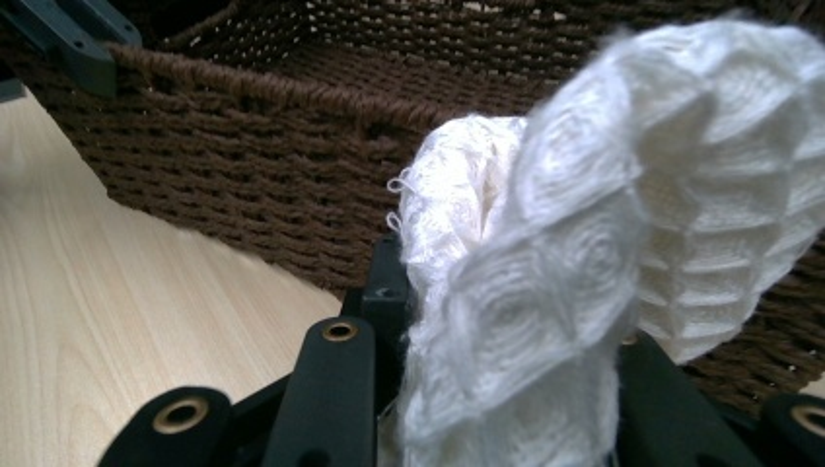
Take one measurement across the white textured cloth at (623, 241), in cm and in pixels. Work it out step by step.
True size ≈ 6.8 cm
Endpoints: (401, 241), (812, 241)
Apparent size = 812 - 401 = 411 px
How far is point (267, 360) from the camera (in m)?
0.21
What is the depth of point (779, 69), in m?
0.05
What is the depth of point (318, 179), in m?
0.17
